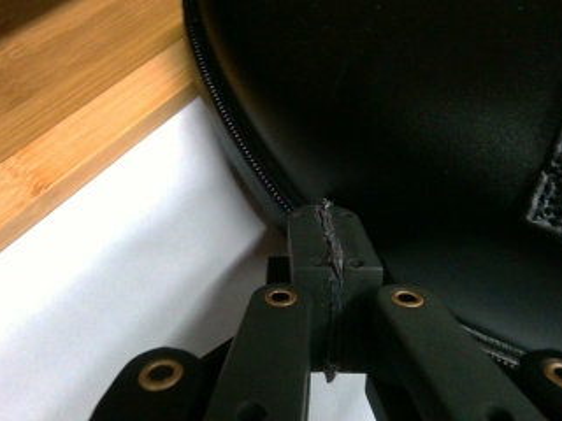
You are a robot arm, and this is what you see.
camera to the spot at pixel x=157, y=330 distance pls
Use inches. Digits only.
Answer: 4.5
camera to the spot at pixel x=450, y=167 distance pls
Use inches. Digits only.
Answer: 3.6
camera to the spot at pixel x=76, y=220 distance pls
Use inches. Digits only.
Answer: 5.0
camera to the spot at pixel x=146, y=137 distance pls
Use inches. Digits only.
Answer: 5.7
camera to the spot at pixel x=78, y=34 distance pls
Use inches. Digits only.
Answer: 6.3
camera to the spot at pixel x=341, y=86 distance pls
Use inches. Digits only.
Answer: 4.1
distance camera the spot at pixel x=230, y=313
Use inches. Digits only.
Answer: 4.7
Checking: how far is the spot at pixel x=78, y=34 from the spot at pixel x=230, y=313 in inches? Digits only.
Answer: 5.3
